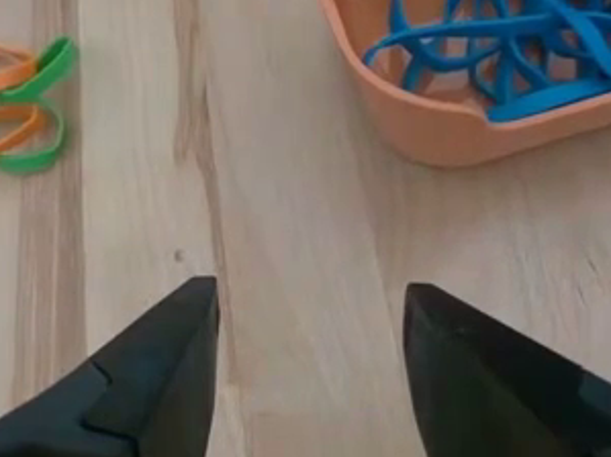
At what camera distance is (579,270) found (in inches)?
7.59

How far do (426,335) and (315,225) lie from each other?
0.371 ft

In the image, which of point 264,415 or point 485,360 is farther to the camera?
point 264,415

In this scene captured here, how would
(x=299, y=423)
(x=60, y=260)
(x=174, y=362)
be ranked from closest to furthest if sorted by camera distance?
(x=174, y=362)
(x=299, y=423)
(x=60, y=260)

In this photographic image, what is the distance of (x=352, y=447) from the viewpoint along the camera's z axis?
0.186 meters

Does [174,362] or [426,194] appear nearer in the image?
[174,362]

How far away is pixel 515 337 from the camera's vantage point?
0.087 metres

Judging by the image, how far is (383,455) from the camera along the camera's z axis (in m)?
0.184

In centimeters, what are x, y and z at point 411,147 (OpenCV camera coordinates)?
(3.0, -2.3, 19.0)

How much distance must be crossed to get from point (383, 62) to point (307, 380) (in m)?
0.103

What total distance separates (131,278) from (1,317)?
0.152ft

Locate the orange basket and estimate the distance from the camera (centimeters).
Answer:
(417, 107), 15.4 centimeters

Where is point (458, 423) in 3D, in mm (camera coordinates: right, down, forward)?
(19, 25, 87)

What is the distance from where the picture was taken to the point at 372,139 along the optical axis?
21.4cm

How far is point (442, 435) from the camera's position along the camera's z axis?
0.302ft

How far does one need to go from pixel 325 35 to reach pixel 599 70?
0.088 m

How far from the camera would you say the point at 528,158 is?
0.205 m

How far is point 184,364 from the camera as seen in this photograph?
2.97 inches
